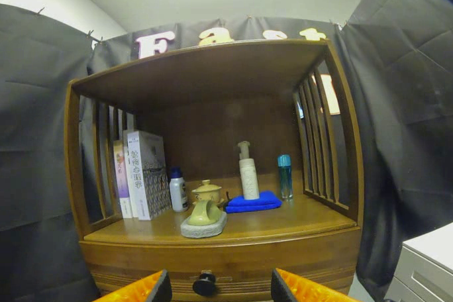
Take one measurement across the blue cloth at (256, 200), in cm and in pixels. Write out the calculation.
Actual size ≈ 12.9 cm
Edge pixels: (227, 205), (277, 198)
Size in the image = √((277 - 227)² + (205 - 198)²) = 50 px
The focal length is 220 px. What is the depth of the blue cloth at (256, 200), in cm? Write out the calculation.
Depth = focal length · actual size / size in the image = 220 · 12.9 / 50 = 56.8 cm
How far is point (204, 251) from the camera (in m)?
0.347
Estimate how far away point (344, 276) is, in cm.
31.6
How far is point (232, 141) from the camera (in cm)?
69.4
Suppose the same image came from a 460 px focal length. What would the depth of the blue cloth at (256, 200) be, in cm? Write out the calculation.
Depth = focal length · actual size / size in the image = 460 · 12.9 / 50 = 118.7 cm
